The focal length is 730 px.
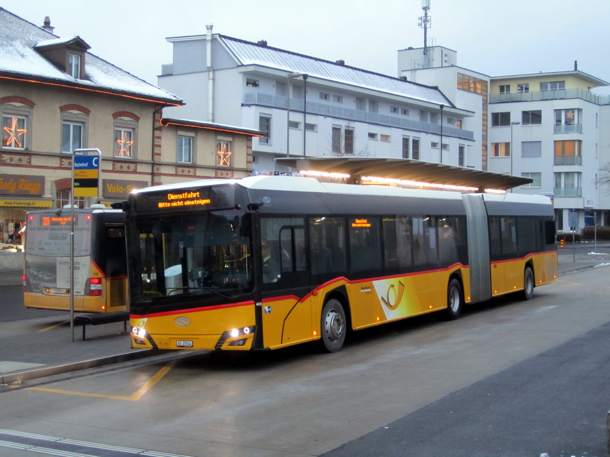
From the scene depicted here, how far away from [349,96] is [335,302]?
49.4 meters

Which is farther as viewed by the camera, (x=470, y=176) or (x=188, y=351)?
(x=470, y=176)

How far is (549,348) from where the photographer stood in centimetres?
1218

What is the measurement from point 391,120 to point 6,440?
57.8 metres

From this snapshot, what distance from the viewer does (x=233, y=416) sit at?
8164 mm

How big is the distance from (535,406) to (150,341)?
5.72m

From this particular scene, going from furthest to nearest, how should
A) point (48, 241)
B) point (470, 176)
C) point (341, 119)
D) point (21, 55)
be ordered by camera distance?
point (341, 119), point (21, 55), point (470, 176), point (48, 241)

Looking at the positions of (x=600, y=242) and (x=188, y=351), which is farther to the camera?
(x=600, y=242)

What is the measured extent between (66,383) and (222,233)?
119 inches

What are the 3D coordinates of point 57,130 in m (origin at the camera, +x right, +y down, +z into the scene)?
(-11.00, -4.37, 32.59)

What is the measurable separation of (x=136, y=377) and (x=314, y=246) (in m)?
3.55

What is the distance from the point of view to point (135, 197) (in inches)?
455

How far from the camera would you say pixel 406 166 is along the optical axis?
54.5 ft

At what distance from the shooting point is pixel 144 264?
1127 cm

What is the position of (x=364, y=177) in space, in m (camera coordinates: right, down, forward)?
(1.27, -1.10, 15.85)

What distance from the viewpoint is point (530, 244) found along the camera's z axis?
21630 millimetres

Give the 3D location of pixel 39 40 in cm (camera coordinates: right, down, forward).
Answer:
(-1239, -877, 3424)

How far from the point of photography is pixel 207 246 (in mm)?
10804

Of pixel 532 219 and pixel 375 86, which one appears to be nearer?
pixel 532 219

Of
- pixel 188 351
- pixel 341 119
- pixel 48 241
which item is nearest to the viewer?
pixel 188 351

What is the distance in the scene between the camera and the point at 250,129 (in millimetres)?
40560

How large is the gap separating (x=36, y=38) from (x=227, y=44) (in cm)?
2176

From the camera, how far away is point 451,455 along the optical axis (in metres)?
6.43
